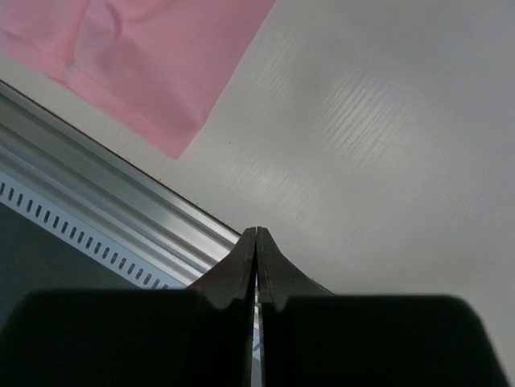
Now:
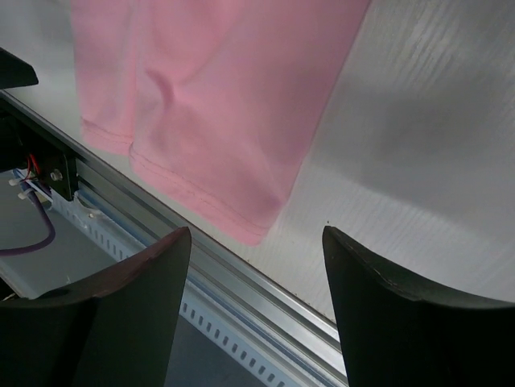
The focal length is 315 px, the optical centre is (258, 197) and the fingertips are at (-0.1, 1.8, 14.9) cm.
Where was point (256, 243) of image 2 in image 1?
[176, 157]
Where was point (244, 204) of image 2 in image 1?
[170, 124]
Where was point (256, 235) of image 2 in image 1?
[177, 149]
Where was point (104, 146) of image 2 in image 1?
[28, 61]
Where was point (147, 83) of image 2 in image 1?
[102, 13]
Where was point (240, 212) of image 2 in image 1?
[166, 130]
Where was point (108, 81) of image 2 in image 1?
[46, 2]
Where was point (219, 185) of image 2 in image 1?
[151, 107]
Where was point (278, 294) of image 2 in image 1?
[181, 206]
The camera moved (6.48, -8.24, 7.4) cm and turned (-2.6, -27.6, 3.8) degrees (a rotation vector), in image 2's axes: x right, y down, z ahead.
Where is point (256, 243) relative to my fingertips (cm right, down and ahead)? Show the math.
Match in image 1: (176, 157)
Lens distortion: small
Corrected for the turn = (176, 157) rotated by (2.6, 27.6, -3.8) degrees = (328, 143)
Shift in y = 143 − 243 = -100 px
Pixels from centre = 143 − 197 = -54 px
Depth = (focal length × move down − pixels from centre × move ahead) ÷ shift = (315 × (-8.24) − (-54) × 7.4) ÷ (-100) = (-2595.6 − (-399.6)) ÷ (-100) = -2196 ÷ (-100) = 22.0 cm
Right of the camera = (x − centre x) × depth ÷ focal length = (256 − 258) × 22.0 ÷ 315 = -0.1 cm
Down from the camera = (y − centre y) × depth ÷ focal length = (243 − 197) × 22.0 ÷ 315 = 3.2 cm
From the fingertips = (right, down, depth) − fingertips = (-0.1, 3.2, 22.0) − (-0.1, 1.8, 14.9) = (0.0, 1.4, 7.1) cm
Between the fingers? no
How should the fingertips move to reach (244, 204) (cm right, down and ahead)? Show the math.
Match in image 1: (170, 124)
Lens distortion: small
Corrected for the turn = (170, 124) rotated by (2.6, 27.6, -3.8) degrees = (320, 111)
Shift in y = 111 − 204 = -93 px
Pixels from centre = 111 − 197 = -86 px
Depth = (focal length × move down − pixels from centre × move ahead) ÷ shift = (315 × (-8.24) − (-86) × 7.4) ÷ (-93) = (-2595.6 − (-636.4)) ÷ (-93) = -1959.2 ÷ (-93) = 21.1 cm
Right of the camera = (x − centre x) × depth ÷ focal length = (244 − 258) × 21.1 ÷ 315 = -0.9 cm
Down from the camera = (y − centre y) × depth ÷ focal length = (204 − 197) × 21.1 ÷ 315 = 0.5 cm
From the fingertips = (right, down, depth) − fingertips = (-0.9, 0.5, 21.1) − (-0.1, 1.8, 14.9) = (-0.8, -1.3, 6.2) cm
Between the fingers? no
